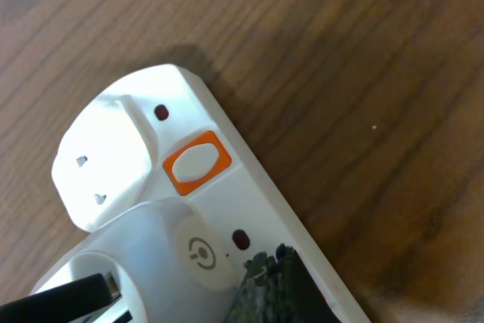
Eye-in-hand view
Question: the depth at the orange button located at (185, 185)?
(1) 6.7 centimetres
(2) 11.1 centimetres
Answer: 2

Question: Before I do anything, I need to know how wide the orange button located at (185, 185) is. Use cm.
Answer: 1.5 centimetres.

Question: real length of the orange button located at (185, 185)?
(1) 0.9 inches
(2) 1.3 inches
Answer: 1

